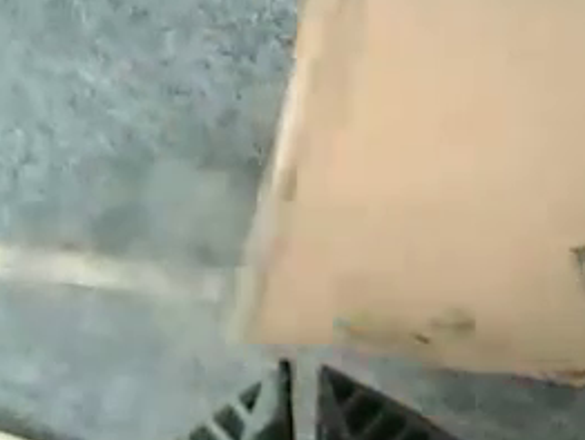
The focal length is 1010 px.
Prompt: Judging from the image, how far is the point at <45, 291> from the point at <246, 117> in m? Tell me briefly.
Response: Close to 0.055 meters.

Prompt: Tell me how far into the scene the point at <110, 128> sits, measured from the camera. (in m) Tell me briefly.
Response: Maybe 0.211 meters.

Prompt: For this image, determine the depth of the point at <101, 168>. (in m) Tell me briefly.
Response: Roughly 0.212 meters from the viewpoint.

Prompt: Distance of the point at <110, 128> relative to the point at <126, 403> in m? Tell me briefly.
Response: Around 0.056 meters, point to point.

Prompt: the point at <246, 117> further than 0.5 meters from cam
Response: No.

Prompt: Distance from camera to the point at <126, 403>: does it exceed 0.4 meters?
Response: No.

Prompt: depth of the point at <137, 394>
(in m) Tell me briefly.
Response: 0.212 meters or so.

